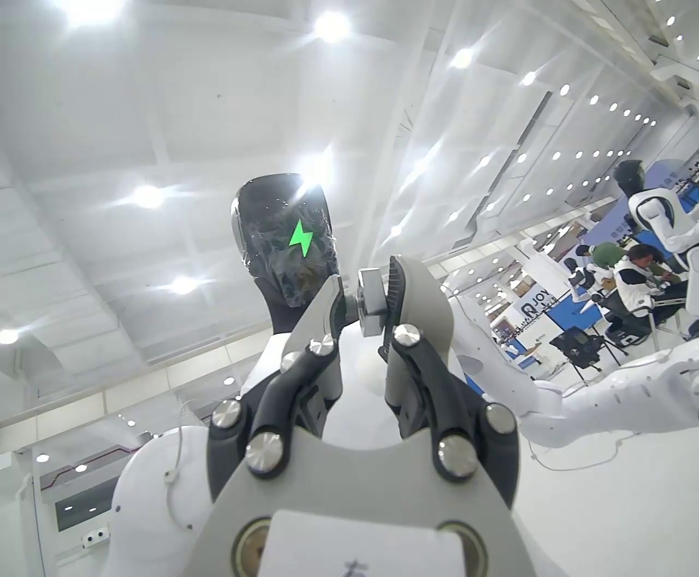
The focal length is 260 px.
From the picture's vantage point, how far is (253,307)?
4350 mm

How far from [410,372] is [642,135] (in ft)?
30.46

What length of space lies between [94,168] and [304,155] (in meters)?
2.09

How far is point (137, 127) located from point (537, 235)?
24.032 feet

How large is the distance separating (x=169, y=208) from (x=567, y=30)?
578.1 cm

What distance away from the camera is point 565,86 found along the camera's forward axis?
4179mm

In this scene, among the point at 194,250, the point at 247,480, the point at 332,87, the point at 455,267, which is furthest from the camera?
the point at 455,267

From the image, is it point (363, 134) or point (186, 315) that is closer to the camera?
point (363, 134)

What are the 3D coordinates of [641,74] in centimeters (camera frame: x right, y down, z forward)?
(550.0, -391.5, 466.2)

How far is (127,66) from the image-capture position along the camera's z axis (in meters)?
1.90

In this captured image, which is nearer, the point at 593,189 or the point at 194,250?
the point at 194,250

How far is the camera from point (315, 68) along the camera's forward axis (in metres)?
2.56

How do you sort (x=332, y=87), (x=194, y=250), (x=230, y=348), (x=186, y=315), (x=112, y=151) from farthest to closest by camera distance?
(x=230, y=348), (x=186, y=315), (x=194, y=250), (x=332, y=87), (x=112, y=151)

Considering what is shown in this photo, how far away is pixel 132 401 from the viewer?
3599mm

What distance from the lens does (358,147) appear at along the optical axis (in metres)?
3.36

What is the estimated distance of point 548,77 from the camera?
12.967 feet

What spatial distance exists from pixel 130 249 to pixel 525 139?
638.2 centimetres

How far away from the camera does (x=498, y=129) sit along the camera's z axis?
428.4 centimetres

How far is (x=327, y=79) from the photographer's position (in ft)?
8.79

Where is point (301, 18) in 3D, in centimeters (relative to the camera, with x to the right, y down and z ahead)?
(-53.7, -228.6, 222.5)

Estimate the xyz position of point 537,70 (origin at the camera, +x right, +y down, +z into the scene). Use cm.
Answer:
(264.3, -304.4, 378.0)

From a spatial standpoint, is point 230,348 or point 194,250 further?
point 230,348

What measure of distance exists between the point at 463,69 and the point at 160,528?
14.924 feet
